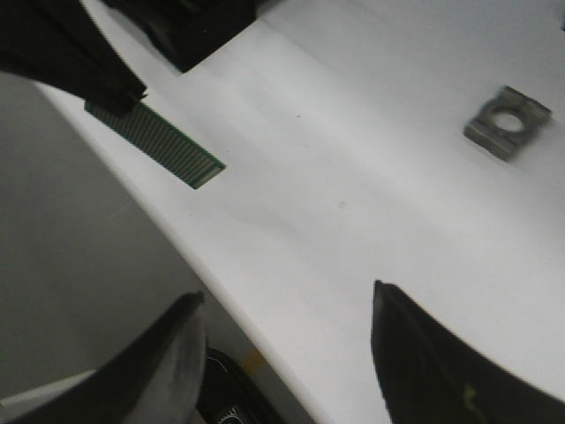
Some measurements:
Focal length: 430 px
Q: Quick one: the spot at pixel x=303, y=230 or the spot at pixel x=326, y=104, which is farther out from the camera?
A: the spot at pixel x=326, y=104
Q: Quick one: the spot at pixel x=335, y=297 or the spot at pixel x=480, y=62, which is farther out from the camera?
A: the spot at pixel x=480, y=62
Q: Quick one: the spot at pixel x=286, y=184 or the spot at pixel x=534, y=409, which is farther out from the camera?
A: the spot at pixel x=286, y=184
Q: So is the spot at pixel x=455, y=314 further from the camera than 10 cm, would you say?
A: yes
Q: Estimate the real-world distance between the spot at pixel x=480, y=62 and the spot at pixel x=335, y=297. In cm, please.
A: 23.4 cm
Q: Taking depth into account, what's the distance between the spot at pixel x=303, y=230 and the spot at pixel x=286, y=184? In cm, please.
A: 4.2 cm
